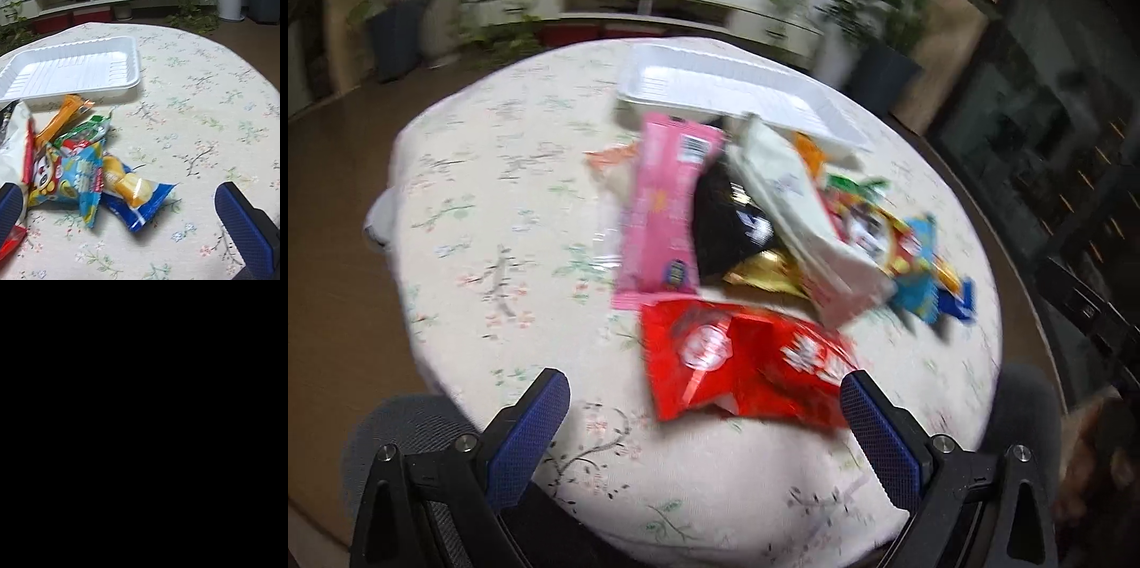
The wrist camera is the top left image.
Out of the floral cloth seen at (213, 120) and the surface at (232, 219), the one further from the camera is the floral cloth seen at (213, 120).
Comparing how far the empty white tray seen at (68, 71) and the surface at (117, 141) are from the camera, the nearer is the surface at (117, 141).
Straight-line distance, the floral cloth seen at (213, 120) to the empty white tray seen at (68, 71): 280 mm.
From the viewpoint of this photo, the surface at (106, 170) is 208 mm away.
